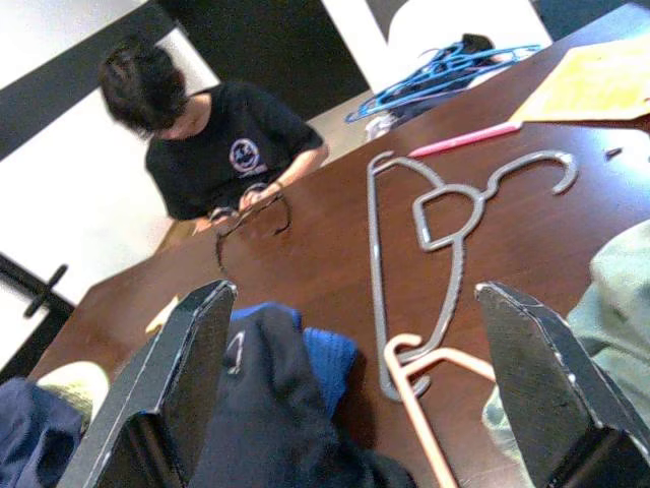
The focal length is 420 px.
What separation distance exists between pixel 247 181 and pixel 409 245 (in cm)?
72.1

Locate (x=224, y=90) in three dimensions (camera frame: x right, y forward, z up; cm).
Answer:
(-24.3, 101.9, 37.8)

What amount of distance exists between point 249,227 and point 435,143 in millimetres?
307

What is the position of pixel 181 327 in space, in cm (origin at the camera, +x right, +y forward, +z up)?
(-2.8, 8.3, -1.6)

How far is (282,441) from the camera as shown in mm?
220

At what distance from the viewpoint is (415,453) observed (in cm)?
26.1

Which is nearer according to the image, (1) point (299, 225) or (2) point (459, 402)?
(2) point (459, 402)

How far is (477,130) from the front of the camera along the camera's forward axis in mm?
470

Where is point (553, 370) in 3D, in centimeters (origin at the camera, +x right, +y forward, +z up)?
(4.1, 7.4, -2.2)

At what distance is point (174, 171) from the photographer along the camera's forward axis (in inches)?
41.88

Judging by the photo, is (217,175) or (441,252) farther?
(217,175)

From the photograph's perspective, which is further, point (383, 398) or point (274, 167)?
point (274, 167)

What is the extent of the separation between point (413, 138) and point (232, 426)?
1.408 feet

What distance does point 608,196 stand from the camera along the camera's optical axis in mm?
314

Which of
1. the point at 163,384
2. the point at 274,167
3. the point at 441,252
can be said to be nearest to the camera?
the point at 163,384

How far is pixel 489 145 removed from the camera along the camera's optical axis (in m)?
0.441

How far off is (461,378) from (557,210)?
0.161m

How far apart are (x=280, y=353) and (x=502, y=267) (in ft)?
0.605

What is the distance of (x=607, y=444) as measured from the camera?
63 millimetres

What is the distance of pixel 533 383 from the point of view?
81 millimetres

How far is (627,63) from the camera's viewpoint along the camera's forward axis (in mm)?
394

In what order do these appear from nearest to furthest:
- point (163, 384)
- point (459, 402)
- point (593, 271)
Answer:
point (163, 384) → point (593, 271) → point (459, 402)

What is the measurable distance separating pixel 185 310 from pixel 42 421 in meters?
0.359
